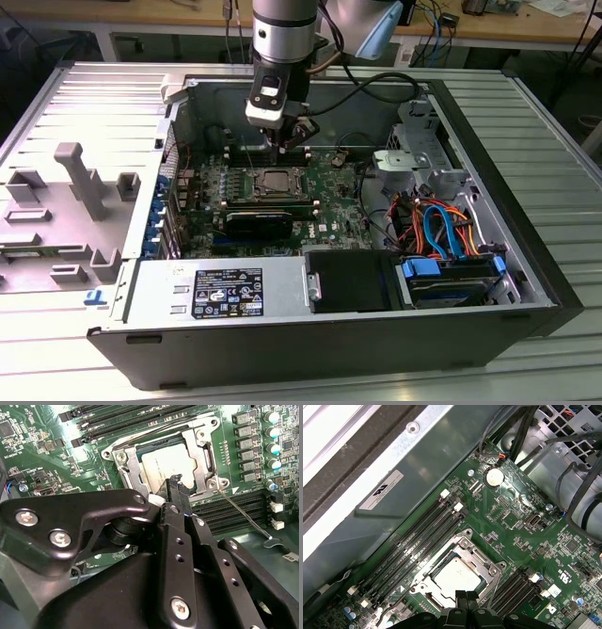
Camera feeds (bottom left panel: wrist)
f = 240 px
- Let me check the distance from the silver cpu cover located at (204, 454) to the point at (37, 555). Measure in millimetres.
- 162 millimetres.
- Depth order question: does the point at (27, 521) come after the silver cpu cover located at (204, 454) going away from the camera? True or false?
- False.
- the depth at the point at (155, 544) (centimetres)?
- 10.1 centimetres.
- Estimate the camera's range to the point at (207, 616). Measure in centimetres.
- 7.7 centimetres.
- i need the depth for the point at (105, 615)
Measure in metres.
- 0.063 metres.
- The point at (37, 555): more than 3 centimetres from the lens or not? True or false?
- True.
